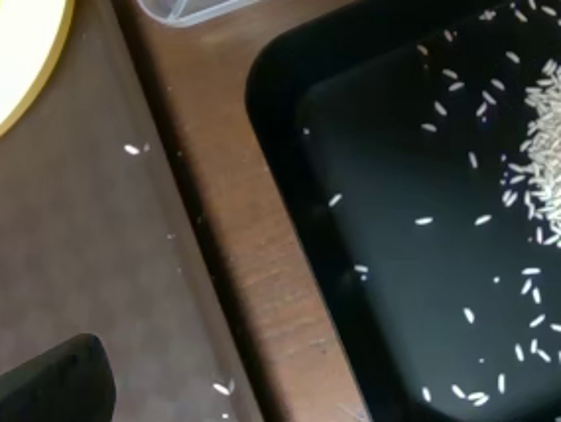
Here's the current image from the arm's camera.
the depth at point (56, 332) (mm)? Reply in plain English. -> That's 294 mm.
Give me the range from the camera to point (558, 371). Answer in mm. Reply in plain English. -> That's 239 mm.
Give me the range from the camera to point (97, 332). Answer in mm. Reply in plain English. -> Close to 289 mm.
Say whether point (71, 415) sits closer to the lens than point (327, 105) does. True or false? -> True
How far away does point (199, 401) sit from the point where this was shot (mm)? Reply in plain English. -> Roughly 275 mm from the viewpoint.
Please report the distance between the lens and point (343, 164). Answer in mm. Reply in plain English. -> It's 268 mm away.
